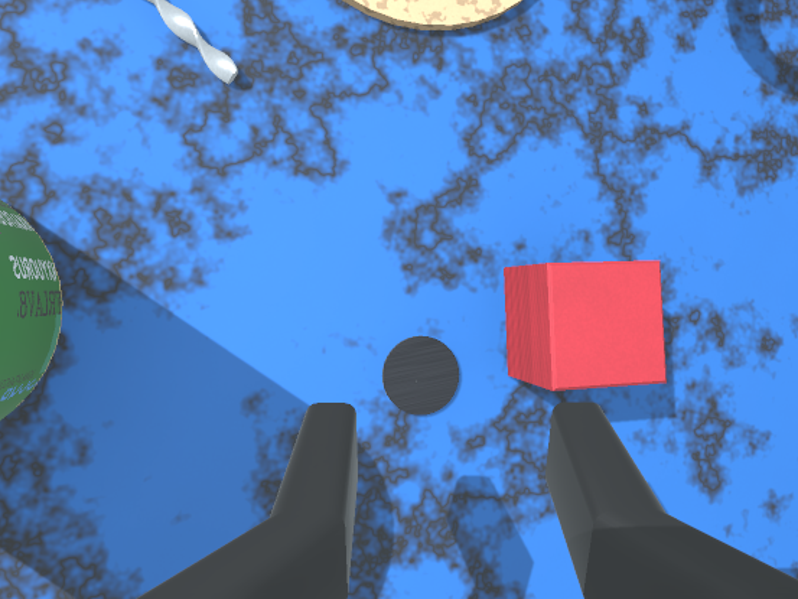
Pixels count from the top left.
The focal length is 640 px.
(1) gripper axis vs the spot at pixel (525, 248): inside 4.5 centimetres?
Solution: Yes
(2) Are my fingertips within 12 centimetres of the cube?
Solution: Yes
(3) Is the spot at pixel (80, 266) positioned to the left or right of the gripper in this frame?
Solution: left
